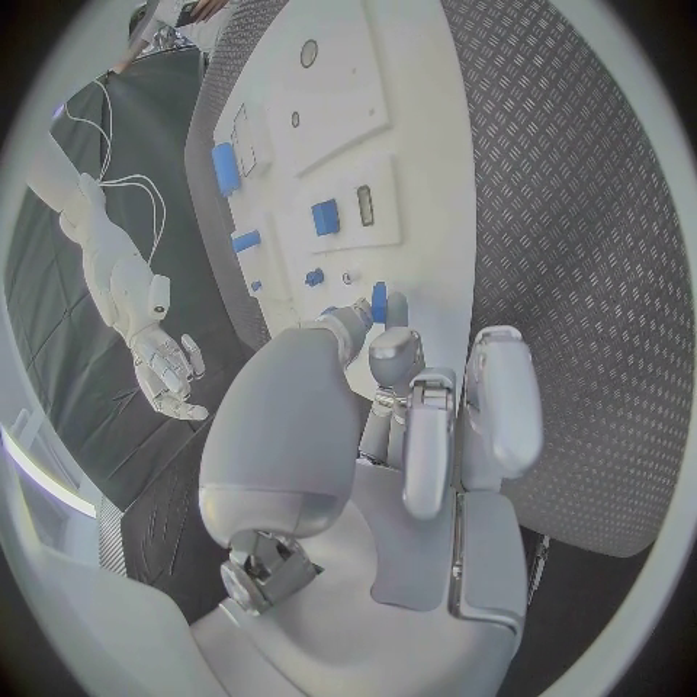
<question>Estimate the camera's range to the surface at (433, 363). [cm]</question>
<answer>Looks like 17.0 centimeters.</answer>
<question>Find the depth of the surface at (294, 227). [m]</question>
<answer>About 0.206 meters.</answer>
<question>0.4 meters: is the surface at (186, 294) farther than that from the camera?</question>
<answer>Yep.</answer>
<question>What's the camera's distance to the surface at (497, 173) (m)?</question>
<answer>Close to 0.081 meters.</answer>
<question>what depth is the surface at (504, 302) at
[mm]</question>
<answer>Around 112 millimeters.</answer>
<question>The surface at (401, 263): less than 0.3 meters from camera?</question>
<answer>Yep.</answer>
